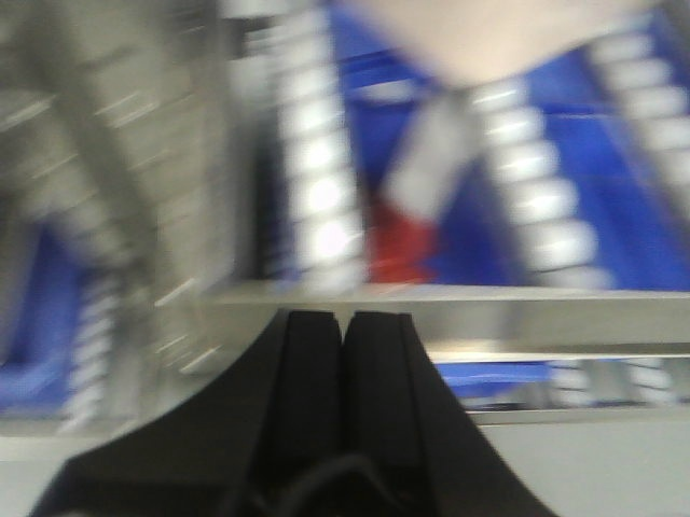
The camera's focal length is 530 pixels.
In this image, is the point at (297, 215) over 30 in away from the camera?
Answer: Nope.
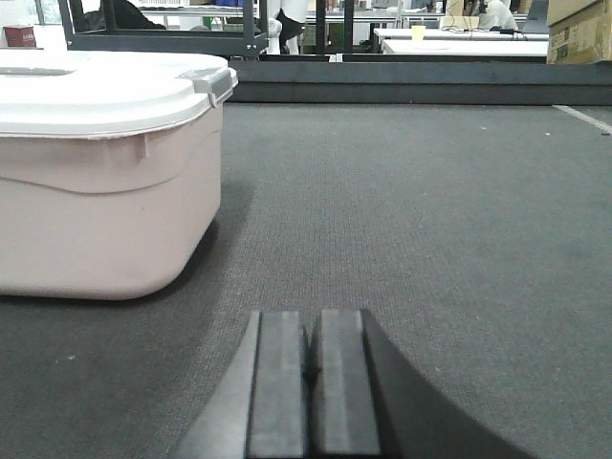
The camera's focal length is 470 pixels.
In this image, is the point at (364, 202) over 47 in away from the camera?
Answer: Nope.
